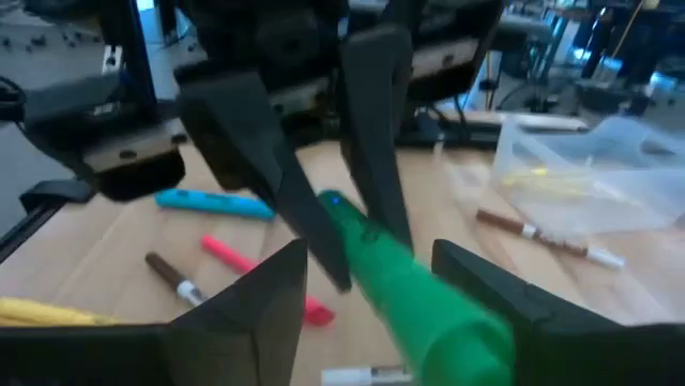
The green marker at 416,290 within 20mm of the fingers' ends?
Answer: no
